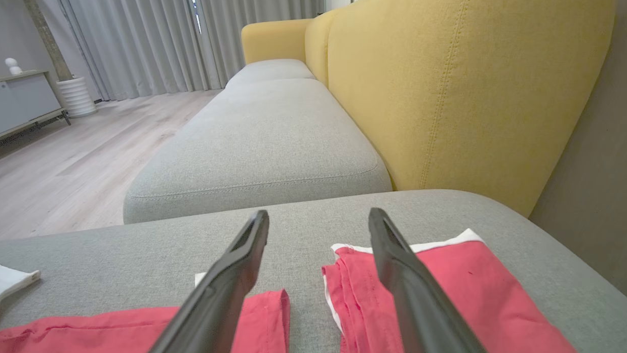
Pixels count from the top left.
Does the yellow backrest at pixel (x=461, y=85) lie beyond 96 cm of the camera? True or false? False
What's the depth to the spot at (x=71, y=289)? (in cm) 22.3 cm
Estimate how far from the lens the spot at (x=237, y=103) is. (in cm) 90.5 cm
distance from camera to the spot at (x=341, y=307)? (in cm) 15.1 cm
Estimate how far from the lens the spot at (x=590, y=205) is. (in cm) 43.1 cm
